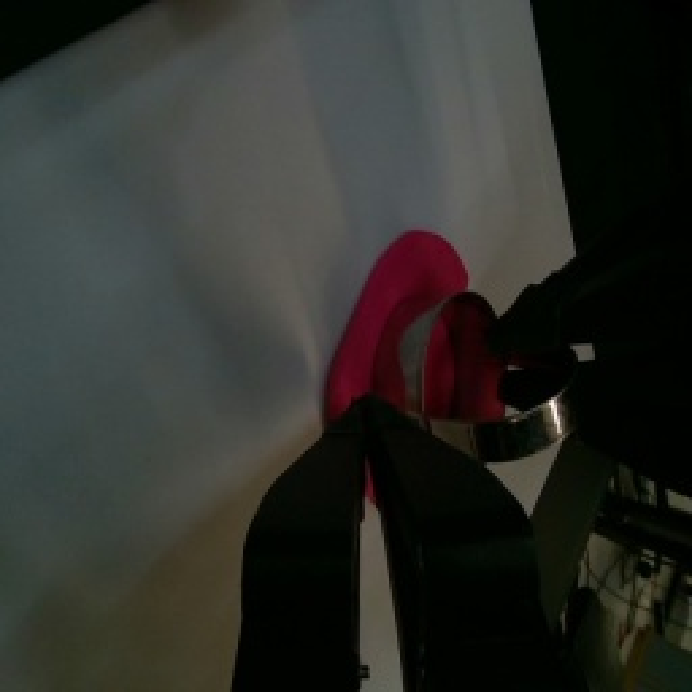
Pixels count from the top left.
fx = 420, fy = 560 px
| range to the spot at (x=455, y=214) (cm) | 21 |
| the spot at (x=77, y=171) camera depth (cm) | 11 |
| the spot at (x=550, y=260) distance from lens (cm) | 28 |
